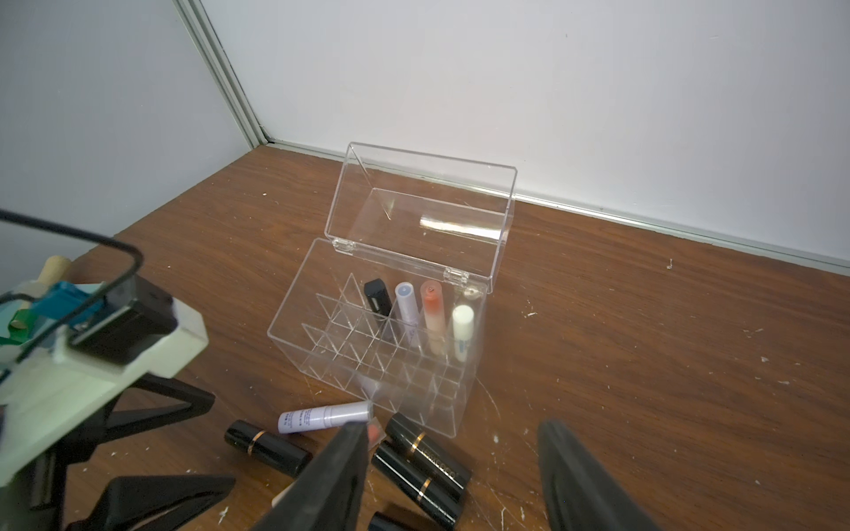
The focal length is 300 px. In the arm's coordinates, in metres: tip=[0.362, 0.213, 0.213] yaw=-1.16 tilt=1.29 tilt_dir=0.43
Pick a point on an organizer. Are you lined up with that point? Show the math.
Organizer: pixel (414, 379)
Spot straight below the gripper: below the picture
Error right in the picture ~ -0.035 m
Error up in the picture ~ 0.115 m
Picture right, in the arm's axes = (cos(yaw), sin(yaw)) = (cos(-1.16), sin(-1.16)) = (0.399, -0.917)
Picture up, in the arm's axes = (-sin(yaw), cos(yaw)) = (0.917, 0.399)
Move = error right * picture right + error up * picture up = -0.035 * (0.399, -0.917) + 0.115 * (0.917, 0.399) = (0.091, 0.078) m
Goal = tip + move = (0.362, 0.213) + (0.091, 0.078) = (0.453, 0.291) m
Distance to move = sqrt(0.091**2 + 0.078**2) = 0.120 m
Lined up (within 0.02 m)? 0.120 >= 0.02, so no
